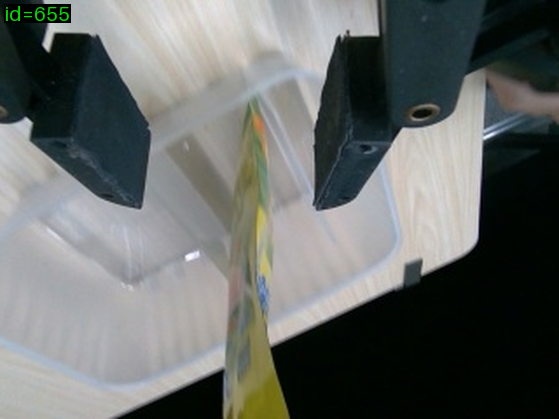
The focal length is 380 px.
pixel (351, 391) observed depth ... 0.833 m
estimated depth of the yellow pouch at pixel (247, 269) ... 0.146 m
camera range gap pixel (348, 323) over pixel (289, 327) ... 0.479 m
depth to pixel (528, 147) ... 1.152 m
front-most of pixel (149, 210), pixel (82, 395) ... pixel (149, 210)
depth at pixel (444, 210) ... 0.405 m
